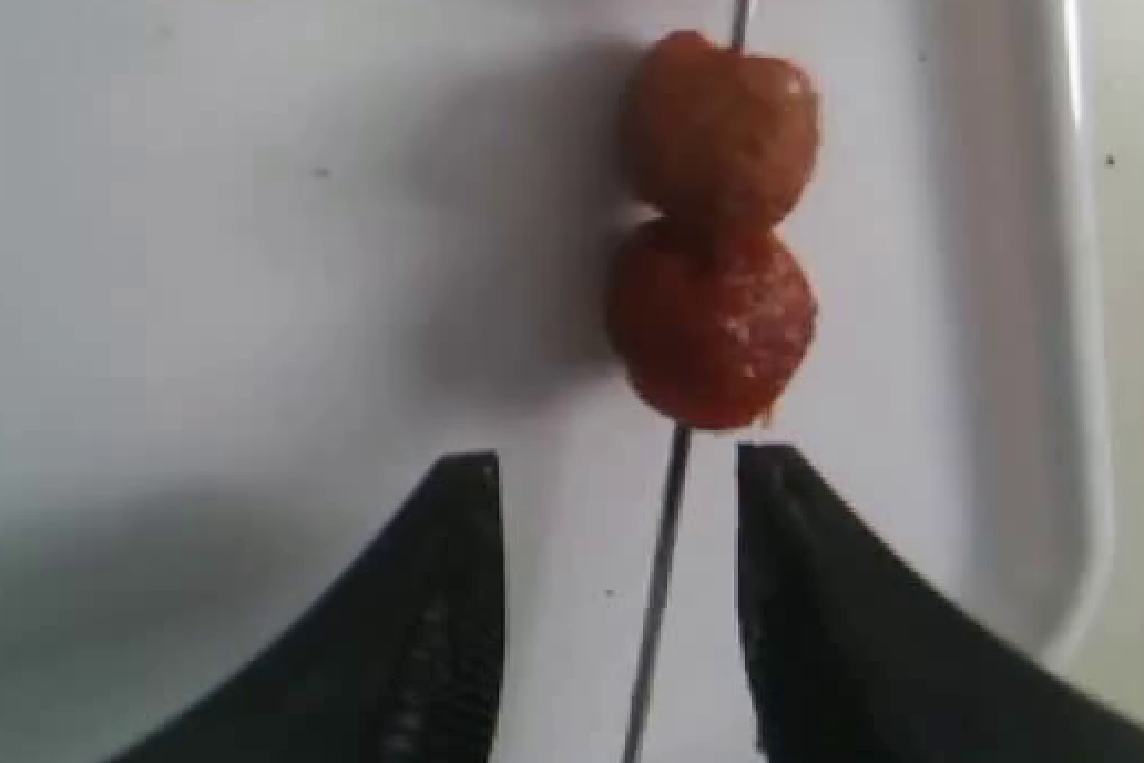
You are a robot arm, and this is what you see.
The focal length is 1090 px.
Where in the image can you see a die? I can't spot any die.
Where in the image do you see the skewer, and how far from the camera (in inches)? (659, 591), 6.1 inches
